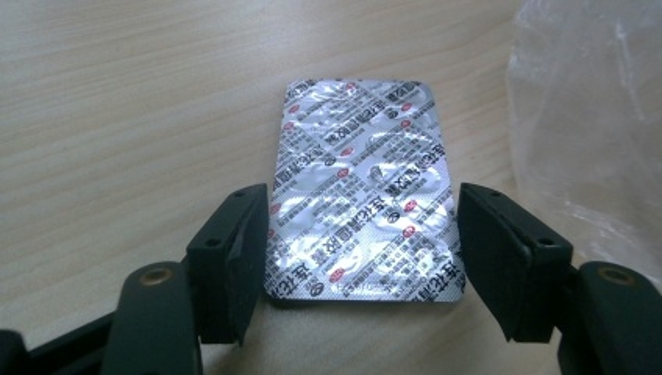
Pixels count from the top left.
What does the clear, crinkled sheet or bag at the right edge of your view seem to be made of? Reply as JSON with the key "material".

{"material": "plastic"}

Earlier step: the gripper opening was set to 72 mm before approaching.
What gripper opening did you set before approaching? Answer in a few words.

72 mm

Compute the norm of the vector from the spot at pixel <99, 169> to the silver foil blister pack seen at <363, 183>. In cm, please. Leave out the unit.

9.4

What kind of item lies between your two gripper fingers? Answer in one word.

Pack

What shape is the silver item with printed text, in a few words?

Rectangle with rounded corners

